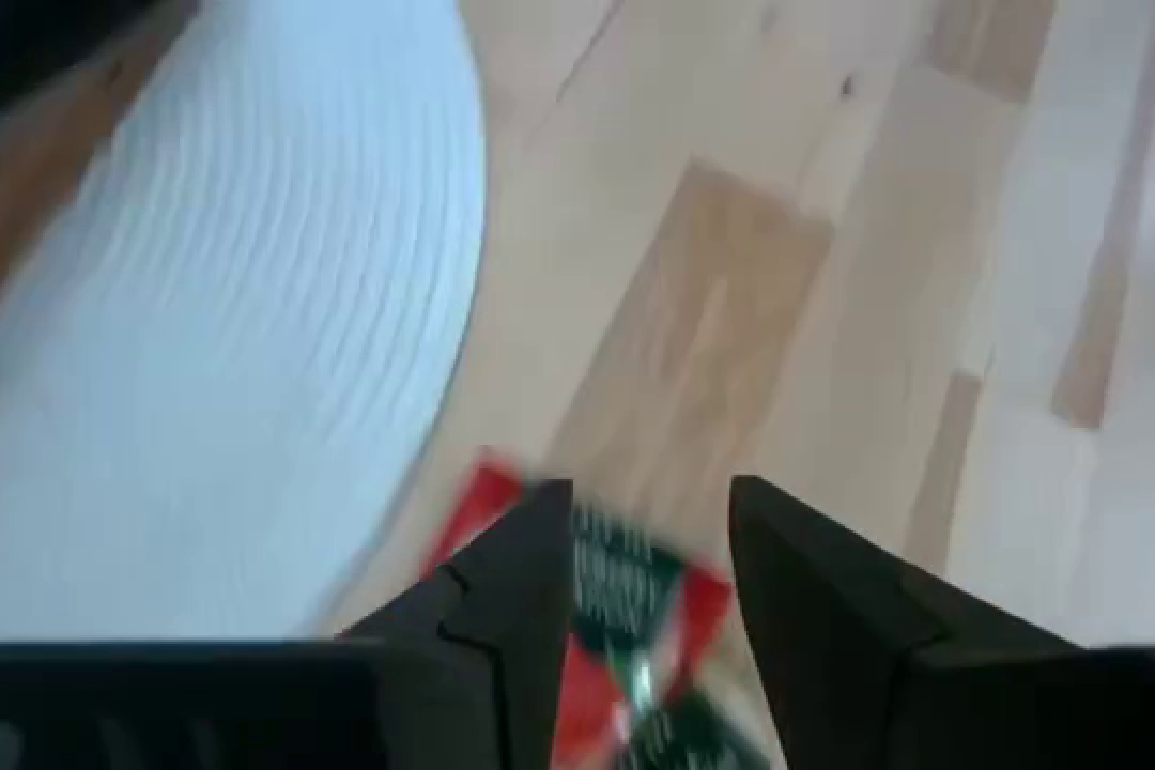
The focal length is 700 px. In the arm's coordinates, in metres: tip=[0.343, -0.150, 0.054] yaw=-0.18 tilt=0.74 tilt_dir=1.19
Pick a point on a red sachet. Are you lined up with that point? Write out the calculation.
Red sachet: pixel (623, 589)
Going straight down, the gripper lands at: (598, 559)
Error right in the picture: about 0.005 m
Error up in the picture: about -0.007 m
Picture right, in the arm's axes = (cos(yaw), sin(yaw)) = (cos(-0.18), sin(-0.18)) = (0.984, -0.179)
Picture up, in the arm's axes = (-sin(yaw), cos(yaw)) = (0.179, 0.984)
Move = error right * picture right + error up * picture up = 0.005 * (0.984, -0.179) + (-0.007) * (0.179, 0.984) = (0.004, -0.008) m
Target = tip + move = (0.343, -0.150) + (0.004, -0.008) = (0.347, -0.158) m
Length of the move = sqrt(0.004^2 + (-0.008)^2) = 0.009 m
Lined up (within 0.02 m)? 0.009 < 0.02, so yes
